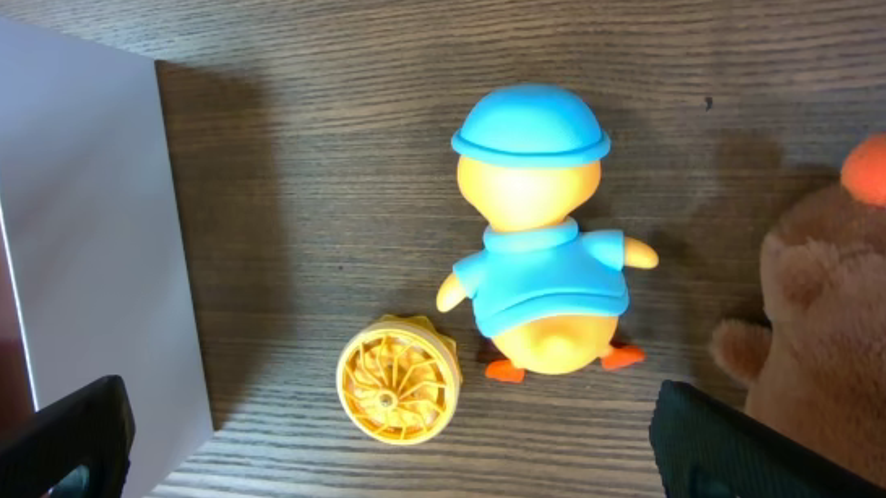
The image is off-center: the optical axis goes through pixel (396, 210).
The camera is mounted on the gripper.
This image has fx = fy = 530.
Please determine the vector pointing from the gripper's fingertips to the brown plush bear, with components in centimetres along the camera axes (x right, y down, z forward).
(12.3, 1.0, 5.3)
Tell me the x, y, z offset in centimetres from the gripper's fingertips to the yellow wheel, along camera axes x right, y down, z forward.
(0.1, 3.2, 11.7)
